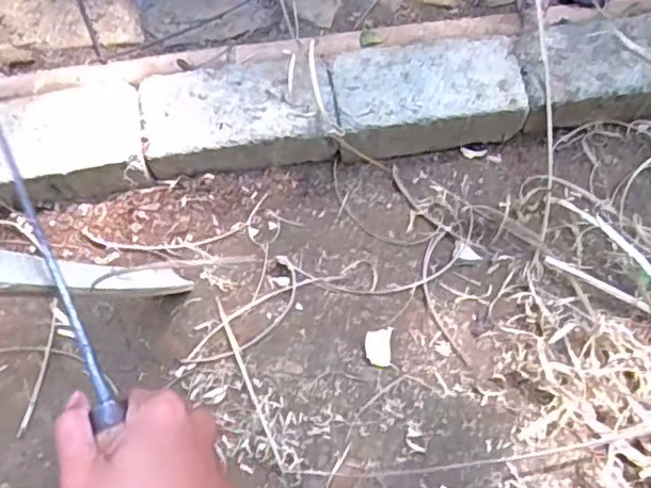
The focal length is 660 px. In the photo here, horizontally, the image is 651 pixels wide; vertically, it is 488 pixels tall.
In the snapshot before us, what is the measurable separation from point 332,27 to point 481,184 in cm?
26.0

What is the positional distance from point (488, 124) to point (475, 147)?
0.040 meters

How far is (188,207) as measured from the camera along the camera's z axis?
73.0 centimetres

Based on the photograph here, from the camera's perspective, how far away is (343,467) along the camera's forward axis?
62.7 cm

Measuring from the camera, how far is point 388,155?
2.457ft

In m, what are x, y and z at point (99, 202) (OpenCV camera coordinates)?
(-0.247, -0.045, 0.719)

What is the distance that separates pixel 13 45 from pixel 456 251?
56.3 cm

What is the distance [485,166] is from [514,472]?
1.101ft

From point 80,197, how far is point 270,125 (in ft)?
0.728

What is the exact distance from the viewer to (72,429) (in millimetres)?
330

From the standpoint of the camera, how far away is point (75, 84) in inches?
29.04

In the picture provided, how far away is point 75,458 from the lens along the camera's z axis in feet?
1.043

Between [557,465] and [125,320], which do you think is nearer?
[557,465]

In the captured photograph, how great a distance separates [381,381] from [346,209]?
0.646 ft

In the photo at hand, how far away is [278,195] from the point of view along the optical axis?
0.742 m

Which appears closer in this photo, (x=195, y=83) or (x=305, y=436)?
(x=305, y=436)

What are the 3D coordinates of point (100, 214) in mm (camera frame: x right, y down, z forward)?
(-246, -32, 719)

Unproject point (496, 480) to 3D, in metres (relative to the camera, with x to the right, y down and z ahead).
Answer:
(0.162, 0.224, 0.623)

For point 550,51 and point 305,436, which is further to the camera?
point 550,51

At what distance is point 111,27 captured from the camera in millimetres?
777

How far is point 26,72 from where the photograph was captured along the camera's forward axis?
2.483 ft
